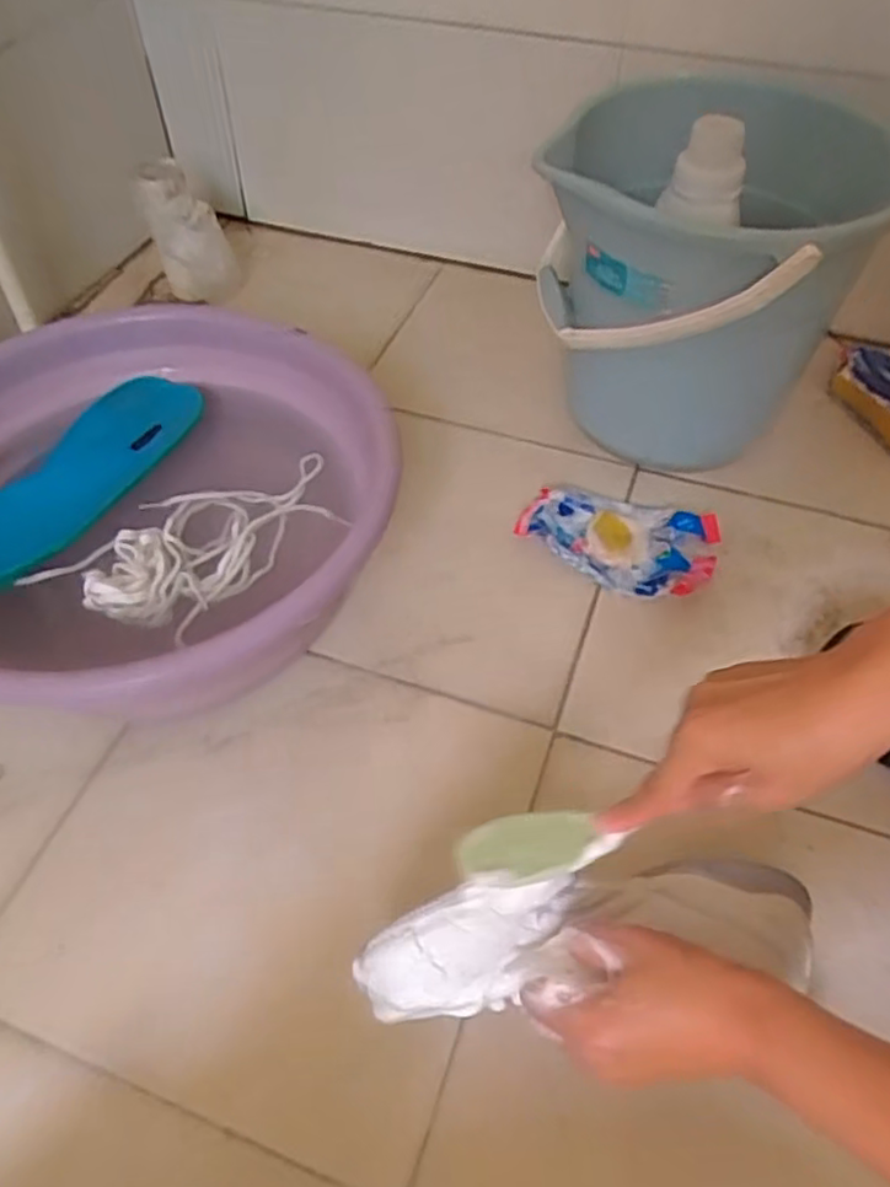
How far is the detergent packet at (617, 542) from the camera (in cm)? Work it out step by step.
Endpoints: (514, 525), (717, 563)
Real span ≈ 17.9 cm
Apparent span = √((717 - 514)² + (563 - 525)²) = 207 px
Focal length ≈ 800 px
Distance = focal length × real span / apparent span = 800 × 17.9 / 207 = 69.2 cm
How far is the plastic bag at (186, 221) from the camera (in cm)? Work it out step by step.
Endpoints: (159, 159), (213, 301)
Real span ≈ 16.9 cm
Apparent span = √((213 - 159)² + (301 - 159)²) = 152 px
Distance = focal length × real span / apparent span = 800 × 16.9 / 152 = 88.9 cm
